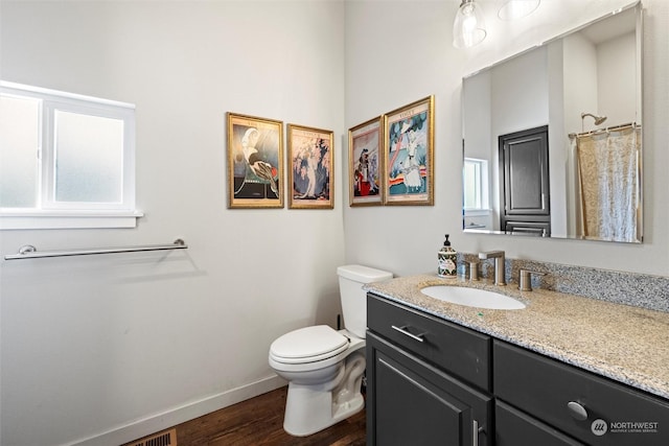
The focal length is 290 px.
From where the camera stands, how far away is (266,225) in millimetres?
1979

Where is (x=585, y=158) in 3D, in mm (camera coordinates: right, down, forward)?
(904, -233, 1043)

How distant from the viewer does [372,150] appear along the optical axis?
78.6 inches

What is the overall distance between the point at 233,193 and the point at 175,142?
426 millimetres

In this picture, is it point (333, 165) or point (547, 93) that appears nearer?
point (547, 93)

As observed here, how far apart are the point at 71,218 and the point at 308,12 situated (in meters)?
2.00

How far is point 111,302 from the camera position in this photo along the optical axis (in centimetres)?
150

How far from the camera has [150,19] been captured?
1582mm

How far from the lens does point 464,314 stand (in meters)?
0.88

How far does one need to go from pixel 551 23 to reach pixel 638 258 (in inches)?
36.2

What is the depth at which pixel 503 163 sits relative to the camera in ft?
4.25

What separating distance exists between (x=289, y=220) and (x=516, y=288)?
4.66 ft

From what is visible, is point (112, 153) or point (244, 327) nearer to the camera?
point (112, 153)

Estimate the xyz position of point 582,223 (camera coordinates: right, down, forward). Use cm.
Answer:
(90, 0, 105)

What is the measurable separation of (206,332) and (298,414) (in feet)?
2.35

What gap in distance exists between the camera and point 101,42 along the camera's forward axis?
1.47m

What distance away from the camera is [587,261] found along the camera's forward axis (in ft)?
3.43

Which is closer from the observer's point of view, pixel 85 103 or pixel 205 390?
pixel 85 103

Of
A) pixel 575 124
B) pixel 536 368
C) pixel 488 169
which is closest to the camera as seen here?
pixel 536 368

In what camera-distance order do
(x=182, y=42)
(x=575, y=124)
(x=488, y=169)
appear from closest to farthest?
(x=575, y=124) < (x=488, y=169) < (x=182, y=42)

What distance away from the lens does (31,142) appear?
138cm

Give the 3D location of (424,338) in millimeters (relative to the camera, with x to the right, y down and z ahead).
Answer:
(301, 386, 966)

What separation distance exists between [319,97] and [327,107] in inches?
3.6
